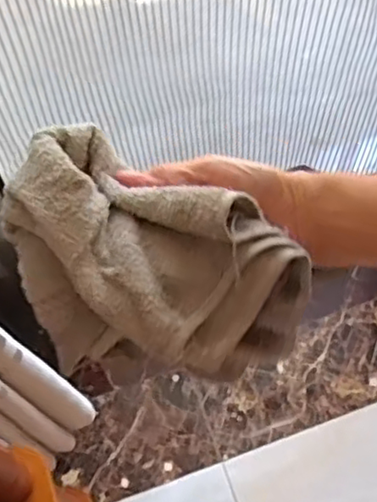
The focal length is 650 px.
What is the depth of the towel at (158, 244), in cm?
38.7
